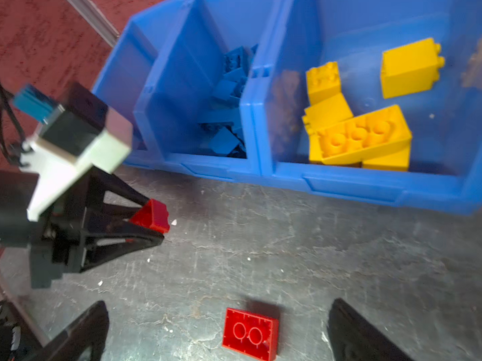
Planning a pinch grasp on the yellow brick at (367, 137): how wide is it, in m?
From the image, the width of the yellow brick at (367, 137) is estimated at 0.036 meters.
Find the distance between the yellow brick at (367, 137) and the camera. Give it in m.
The distance between the lens and the yellow brick at (367, 137) is 0.190 meters.
